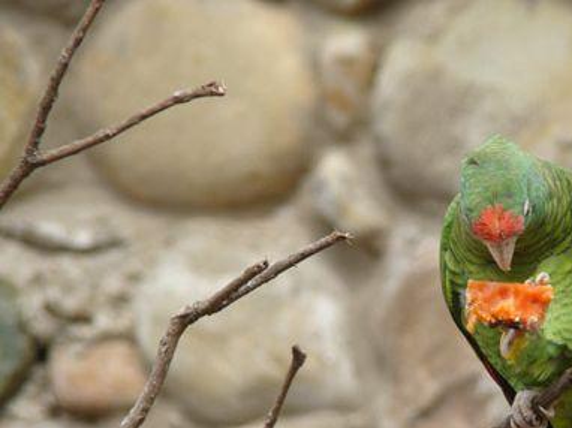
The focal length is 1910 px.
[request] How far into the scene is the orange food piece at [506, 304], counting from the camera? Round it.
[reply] about 1.3 metres
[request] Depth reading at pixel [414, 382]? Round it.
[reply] about 2.0 metres
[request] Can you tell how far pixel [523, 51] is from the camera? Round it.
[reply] about 1.9 metres
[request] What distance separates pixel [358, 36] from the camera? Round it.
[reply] about 2.0 metres
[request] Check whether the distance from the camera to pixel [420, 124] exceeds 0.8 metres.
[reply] yes
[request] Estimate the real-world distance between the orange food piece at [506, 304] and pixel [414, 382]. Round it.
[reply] about 0.6 metres
